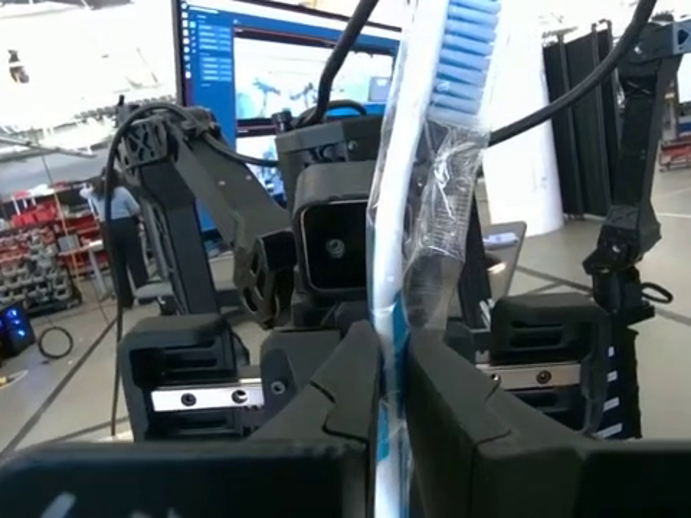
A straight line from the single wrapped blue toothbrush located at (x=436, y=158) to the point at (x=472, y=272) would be 54.8 cm long.
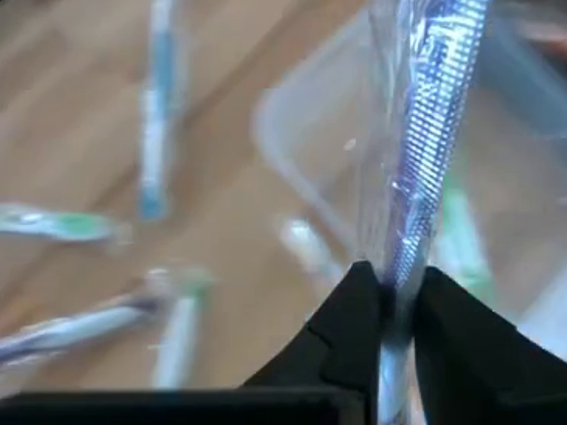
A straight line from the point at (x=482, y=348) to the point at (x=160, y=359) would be 27.9 cm long.
